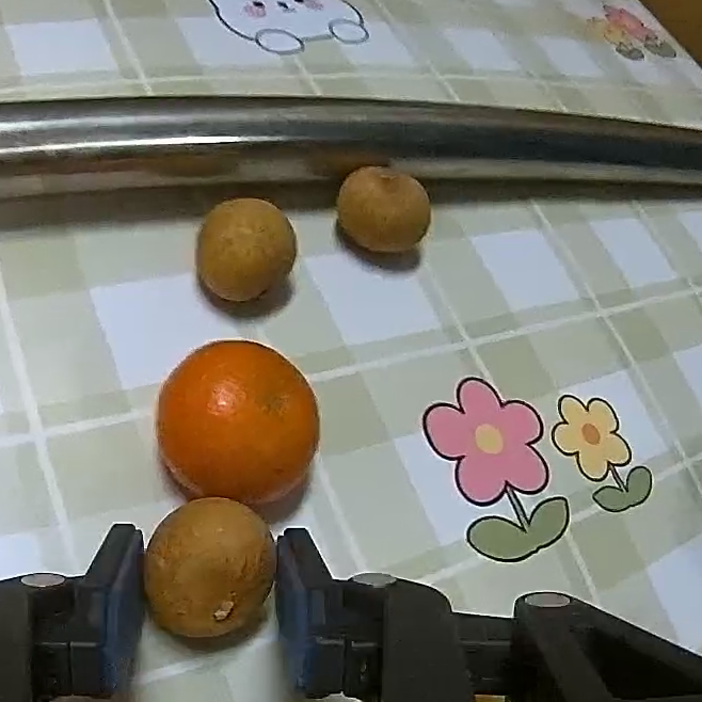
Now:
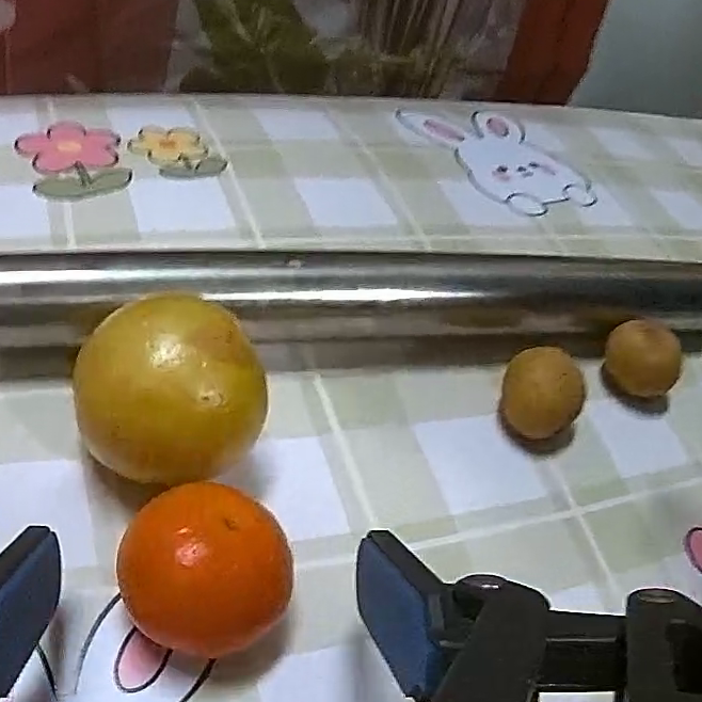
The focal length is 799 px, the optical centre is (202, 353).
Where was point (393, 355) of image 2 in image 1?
[82, 212]
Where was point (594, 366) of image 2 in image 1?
[327, 217]
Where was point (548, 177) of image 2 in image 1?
[313, 12]
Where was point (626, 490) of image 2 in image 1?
[352, 359]
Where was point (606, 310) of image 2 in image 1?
[345, 156]
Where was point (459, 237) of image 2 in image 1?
[189, 78]
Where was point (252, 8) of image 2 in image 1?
out of view
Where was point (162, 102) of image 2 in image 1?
out of view
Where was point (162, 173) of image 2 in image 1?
out of view
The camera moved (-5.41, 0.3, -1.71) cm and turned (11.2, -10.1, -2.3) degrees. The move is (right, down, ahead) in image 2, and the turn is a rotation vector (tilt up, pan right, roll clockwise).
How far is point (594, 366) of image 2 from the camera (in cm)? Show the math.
Match in image 1: (327, 217)
Lens distortion: too large to triangulate
Estimated depth ≈ 25.3 cm
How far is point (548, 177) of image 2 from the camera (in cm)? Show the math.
Match in image 1: (313, 12)
Lens distortion: too large to triangulate
Estimated depth ≈ 34.9 cm
